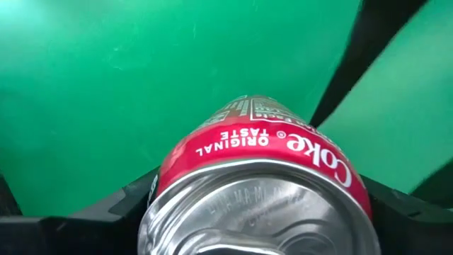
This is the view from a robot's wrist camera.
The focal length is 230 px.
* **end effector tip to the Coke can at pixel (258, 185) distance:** 0.05 metres
